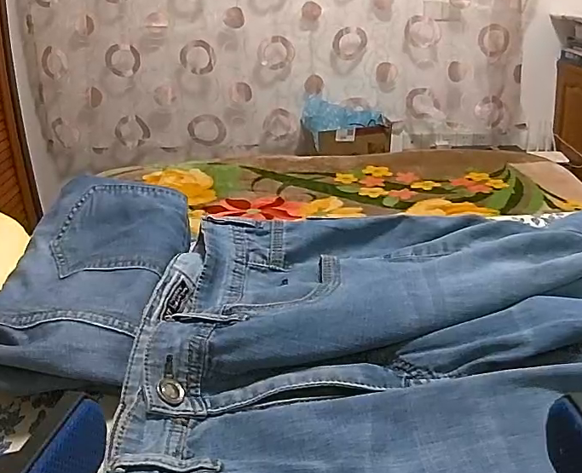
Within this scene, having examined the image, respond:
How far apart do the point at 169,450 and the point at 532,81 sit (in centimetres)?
235.6

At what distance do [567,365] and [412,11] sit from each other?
80.16 inches

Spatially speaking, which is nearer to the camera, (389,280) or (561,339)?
(561,339)

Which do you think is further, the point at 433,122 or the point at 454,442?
the point at 433,122

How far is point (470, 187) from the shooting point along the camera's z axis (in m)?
1.363

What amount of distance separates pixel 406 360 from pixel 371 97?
197.5cm

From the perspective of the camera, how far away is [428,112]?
2183 mm

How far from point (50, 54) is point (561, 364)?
88.82 inches

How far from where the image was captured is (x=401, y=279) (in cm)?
37.3

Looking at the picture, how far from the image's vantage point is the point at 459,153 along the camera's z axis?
1634 millimetres

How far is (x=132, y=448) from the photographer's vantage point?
26.3 centimetres

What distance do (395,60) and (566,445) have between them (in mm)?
2200

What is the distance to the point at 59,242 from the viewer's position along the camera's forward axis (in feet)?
1.492

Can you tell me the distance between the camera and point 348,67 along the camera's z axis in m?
2.122

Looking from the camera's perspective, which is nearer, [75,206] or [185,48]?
[75,206]

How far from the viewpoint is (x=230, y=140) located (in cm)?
221.2

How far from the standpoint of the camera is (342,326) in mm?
335

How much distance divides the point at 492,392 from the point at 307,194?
1104 mm

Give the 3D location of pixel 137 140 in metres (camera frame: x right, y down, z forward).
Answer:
(-0.666, -0.418, 2.194)

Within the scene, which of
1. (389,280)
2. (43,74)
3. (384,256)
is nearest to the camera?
(389,280)

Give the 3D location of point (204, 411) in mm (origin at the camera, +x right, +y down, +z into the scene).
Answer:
(-53, 105, 303)

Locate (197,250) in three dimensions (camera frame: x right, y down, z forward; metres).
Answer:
(-0.084, 0.013, 0.468)

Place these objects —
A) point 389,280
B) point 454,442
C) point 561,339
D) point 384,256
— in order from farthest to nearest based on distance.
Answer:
1. point 384,256
2. point 389,280
3. point 561,339
4. point 454,442
